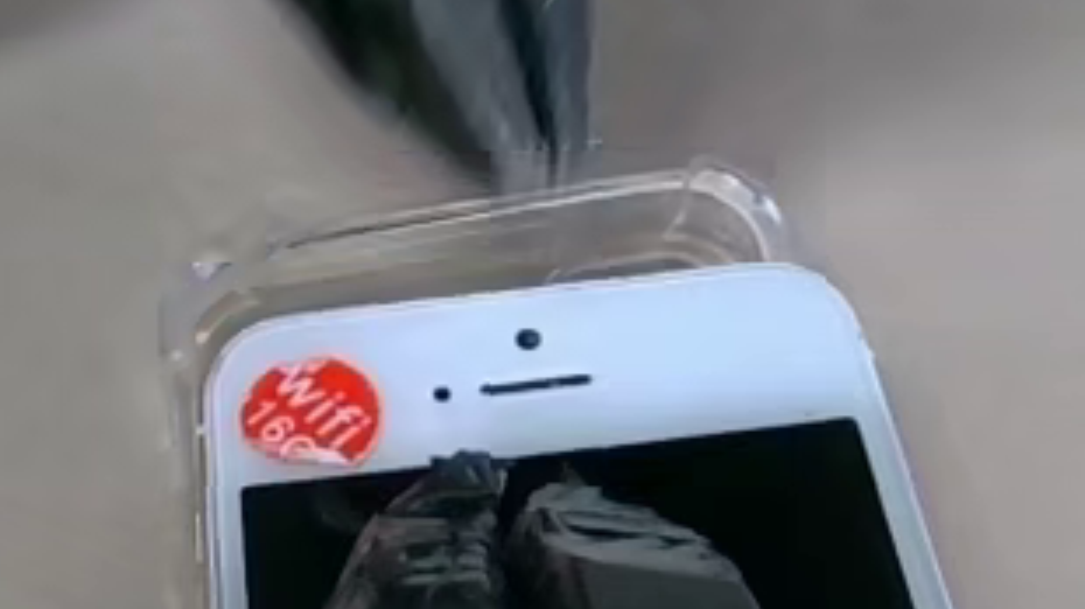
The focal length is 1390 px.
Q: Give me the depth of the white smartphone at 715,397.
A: The white smartphone at 715,397 appears at a camera distance of 116 mm.
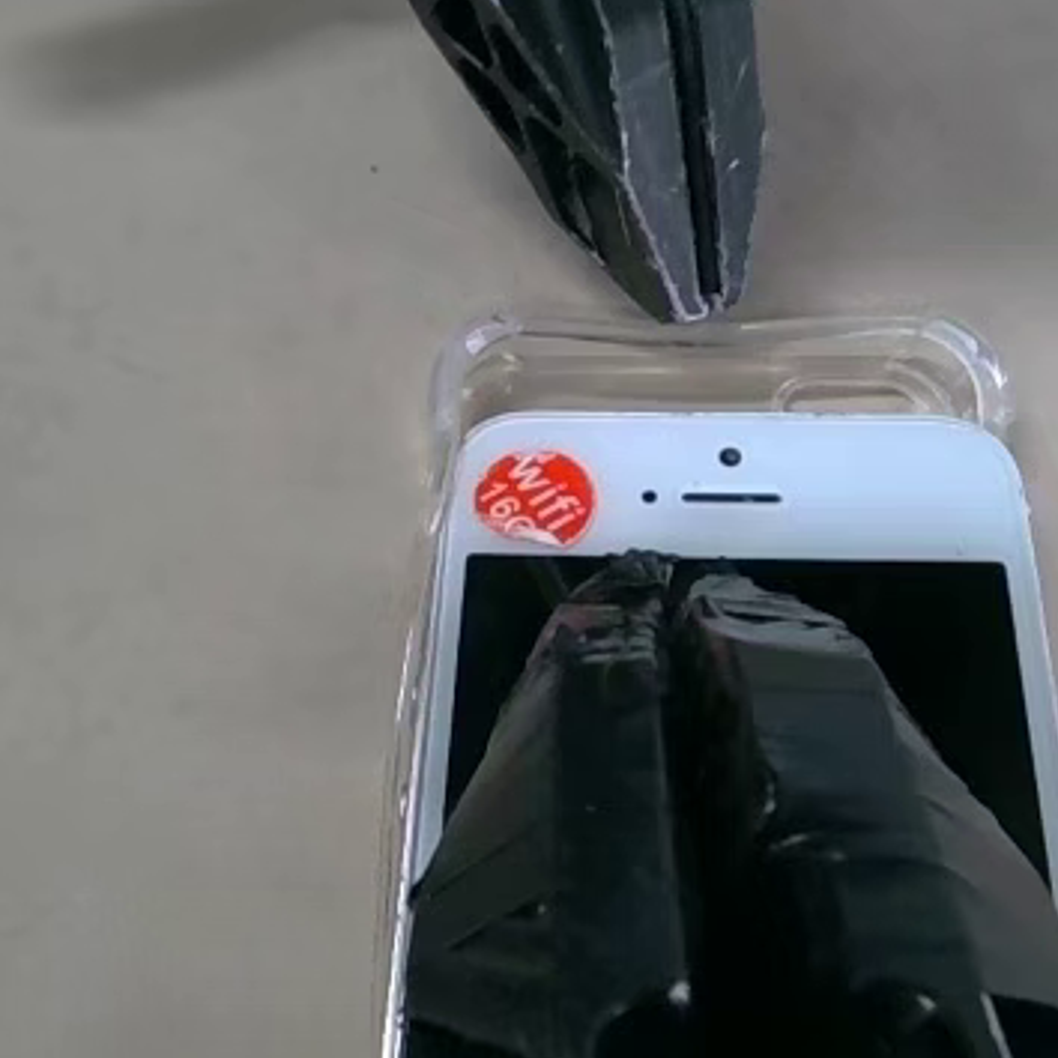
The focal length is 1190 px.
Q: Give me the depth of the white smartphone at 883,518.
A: The white smartphone at 883,518 appears at a camera distance of 114 mm.
